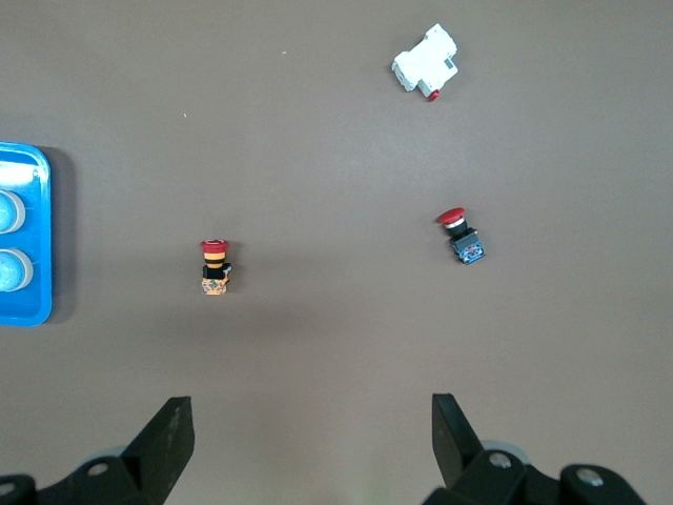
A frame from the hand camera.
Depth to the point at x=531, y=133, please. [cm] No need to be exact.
approx. 58 centimeters

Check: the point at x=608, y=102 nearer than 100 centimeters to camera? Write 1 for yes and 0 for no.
1

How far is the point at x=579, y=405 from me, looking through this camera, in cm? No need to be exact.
approx. 65 centimeters

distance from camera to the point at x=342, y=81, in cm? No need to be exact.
approx. 57 centimeters

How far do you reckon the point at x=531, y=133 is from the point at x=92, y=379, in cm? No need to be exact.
approx. 77 centimeters

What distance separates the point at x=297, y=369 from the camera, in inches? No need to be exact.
approx. 25 inches

